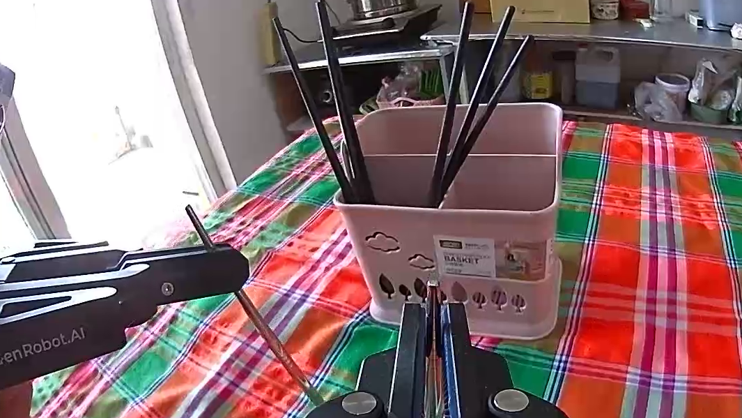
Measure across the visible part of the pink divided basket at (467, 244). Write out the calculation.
Actual span ≈ 13.8 cm
Edges: (343, 220), (555, 221)
Span in the image = √((555 - 343)² + (221 - 220)²) = 212 px
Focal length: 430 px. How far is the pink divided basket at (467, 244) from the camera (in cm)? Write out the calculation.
Depth = focal length × actual span / span in the image = 430 × 13.8 / 212 = 28.0 cm
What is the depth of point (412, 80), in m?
1.350
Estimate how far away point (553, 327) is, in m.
0.297
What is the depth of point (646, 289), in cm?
30.9
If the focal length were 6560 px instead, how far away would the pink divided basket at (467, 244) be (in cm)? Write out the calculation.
Depth = focal length × actual span / span in the image = 6560 × 13.8 / 212 = 427.0 cm
